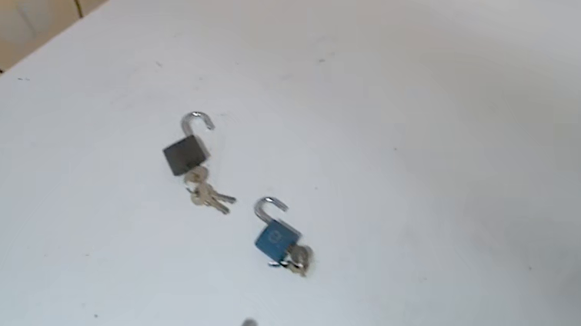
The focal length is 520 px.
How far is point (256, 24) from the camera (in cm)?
58.2
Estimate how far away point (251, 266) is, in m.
0.394
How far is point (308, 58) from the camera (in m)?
0.529
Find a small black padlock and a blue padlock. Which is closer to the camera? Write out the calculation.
Small black padlock: pixel (183, 153), depth ≈ 47.0 cm
Blue padlock: pixel (291, 256), depth ≈ 38.8 cm
Compare the depths: 38.8 < 47.0
Closer to the camera: blue padlock
